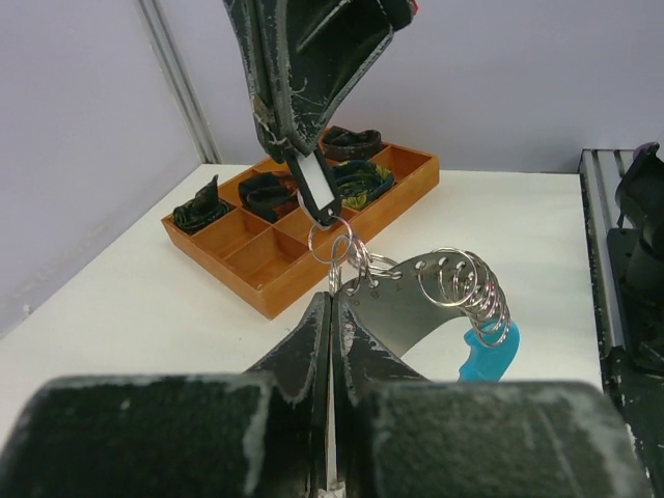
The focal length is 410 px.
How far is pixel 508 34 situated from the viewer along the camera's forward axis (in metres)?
0.57

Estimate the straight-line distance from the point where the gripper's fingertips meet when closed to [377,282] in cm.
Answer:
1.9

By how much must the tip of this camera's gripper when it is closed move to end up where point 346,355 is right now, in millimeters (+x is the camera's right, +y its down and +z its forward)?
(4, 4, -61)

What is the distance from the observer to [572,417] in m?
0.03

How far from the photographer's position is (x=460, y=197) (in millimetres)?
603

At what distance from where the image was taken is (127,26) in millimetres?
696

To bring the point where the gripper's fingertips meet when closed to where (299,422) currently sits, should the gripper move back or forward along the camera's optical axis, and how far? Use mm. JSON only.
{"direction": "back", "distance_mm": 105}

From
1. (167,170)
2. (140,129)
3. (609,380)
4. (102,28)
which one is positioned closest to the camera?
(609,380)

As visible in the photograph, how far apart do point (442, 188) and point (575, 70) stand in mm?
245

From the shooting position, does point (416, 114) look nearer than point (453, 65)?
No

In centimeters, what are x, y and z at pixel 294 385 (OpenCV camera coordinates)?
(-0.7, 2.3, 6.9)

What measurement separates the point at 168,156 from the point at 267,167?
0.827ft

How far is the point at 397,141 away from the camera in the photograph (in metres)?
0.73

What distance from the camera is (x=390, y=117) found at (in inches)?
27.92

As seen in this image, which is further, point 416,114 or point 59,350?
point 416,114

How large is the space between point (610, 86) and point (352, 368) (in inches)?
26.43

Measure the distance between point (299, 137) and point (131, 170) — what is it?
710mm

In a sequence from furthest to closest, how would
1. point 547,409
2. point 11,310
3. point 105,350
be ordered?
point 11,310
point 105,350
point 547,409

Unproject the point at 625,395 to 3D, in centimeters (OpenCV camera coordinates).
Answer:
(24.2, 12.5, 33.8)

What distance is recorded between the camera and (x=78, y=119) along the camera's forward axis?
2.078ft

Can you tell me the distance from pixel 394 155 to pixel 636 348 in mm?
426

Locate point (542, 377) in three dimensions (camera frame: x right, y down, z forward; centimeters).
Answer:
(18.6, 11.8, 36.7)

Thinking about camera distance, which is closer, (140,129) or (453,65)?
(453,65)

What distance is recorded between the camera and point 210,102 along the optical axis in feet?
2.70

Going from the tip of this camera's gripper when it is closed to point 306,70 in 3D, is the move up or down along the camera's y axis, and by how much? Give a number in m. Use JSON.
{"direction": "up", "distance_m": 0.083}

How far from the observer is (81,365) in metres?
0.48

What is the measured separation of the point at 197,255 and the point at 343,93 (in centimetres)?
46.1
